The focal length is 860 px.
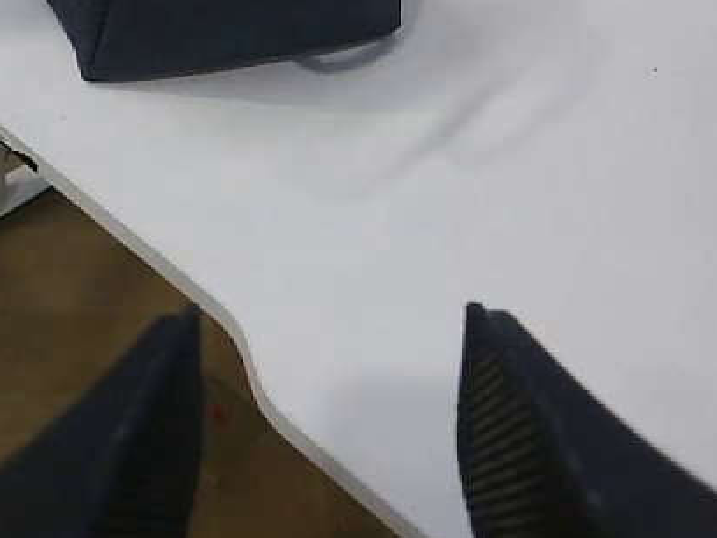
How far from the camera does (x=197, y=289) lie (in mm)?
454

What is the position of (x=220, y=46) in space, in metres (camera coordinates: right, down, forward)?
(-0.085, -0.137, 0.519)

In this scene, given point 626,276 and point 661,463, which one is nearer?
point 661,463

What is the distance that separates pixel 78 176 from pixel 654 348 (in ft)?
1.097

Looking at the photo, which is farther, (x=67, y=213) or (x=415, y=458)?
(x=67, y=213)

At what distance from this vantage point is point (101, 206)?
1.541 feet

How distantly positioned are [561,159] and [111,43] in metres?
0.297

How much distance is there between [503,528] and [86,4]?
1.468 ft

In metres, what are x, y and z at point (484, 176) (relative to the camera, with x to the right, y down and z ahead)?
(0.080, -0.059, 0.548)

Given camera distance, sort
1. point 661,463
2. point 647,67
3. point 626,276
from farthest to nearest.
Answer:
point 647,67, point 626,276, point 661,463

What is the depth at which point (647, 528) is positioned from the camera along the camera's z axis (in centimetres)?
7.3

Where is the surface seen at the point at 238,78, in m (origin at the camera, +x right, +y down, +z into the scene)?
(-0.079, -0.124, 0.552)

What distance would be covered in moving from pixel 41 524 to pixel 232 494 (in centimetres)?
126.3

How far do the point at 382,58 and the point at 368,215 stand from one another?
14.9 centimetres

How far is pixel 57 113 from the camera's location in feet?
1.636

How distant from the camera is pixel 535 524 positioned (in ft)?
0.299

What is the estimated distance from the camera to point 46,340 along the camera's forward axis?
1.337 metres

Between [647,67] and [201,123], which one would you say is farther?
[647,67]

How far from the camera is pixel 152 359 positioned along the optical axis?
0.102 meters

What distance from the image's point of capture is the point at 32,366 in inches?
51.45

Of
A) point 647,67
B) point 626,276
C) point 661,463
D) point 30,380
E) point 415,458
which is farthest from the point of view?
point 30,380

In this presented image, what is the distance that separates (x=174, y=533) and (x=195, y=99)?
455mm

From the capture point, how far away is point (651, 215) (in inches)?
22.01
